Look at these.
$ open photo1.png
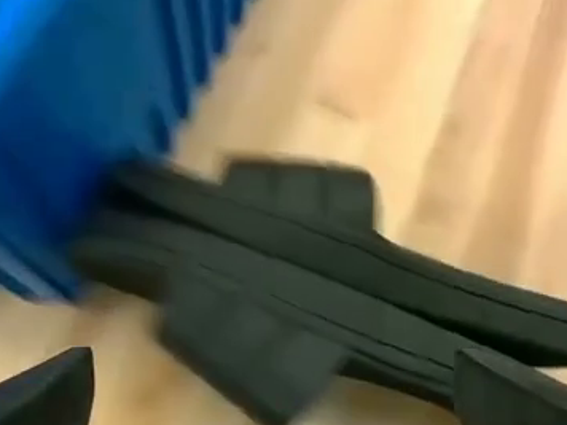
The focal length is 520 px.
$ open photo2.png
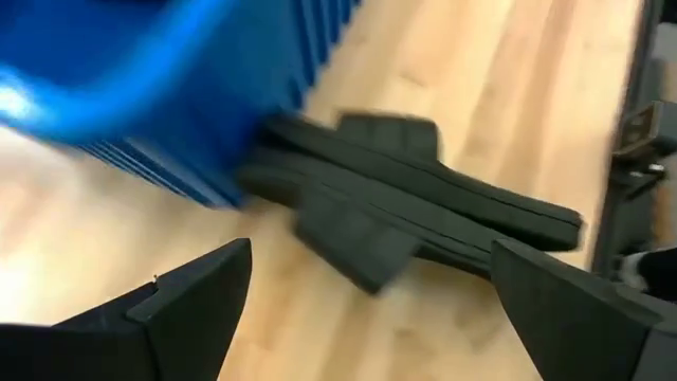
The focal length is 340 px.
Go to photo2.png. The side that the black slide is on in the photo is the right.
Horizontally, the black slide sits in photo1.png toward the right.
